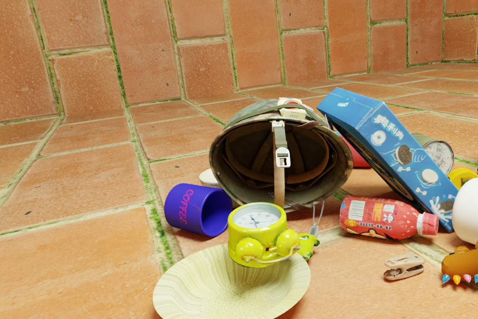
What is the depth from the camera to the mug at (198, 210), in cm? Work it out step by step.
Opposite edges: (165, 199), (228, 215)
Actual size across the line of sight ~ 11.3 cm
Apparent size = sqrt((228 - 165)**2 + (215 - 199)**2) = 65 px
Focal length ~ 410 px
Distance from the camera = focal length * actual size / apparent size = 410 * 11.3 / 65 = 71.3 cm
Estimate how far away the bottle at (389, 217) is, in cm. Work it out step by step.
Opposite edges: (339, 213), (439, 224)
Actual size across the line of sight ~ 15.0 cm
Apparent size = sqrt((439 - 339)**2 + (224 - 213)**2) = 101 px
Distance from the camera = focal length * actual size / apparent size = 410 * 15.0 / 101 = 60.9 cm
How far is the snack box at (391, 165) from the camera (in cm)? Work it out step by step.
Opposite edges: (326, 94), (453, 227)
Actual size across the line of sight ~ 29.8 cm
Apparent size = sqrt((453 - 326)**2 + (227 - 94)**2) = 184 px
Distance from the camera = focal length * actual size / apparent size = 410 * 29.8 / 184 = 66.4 cm
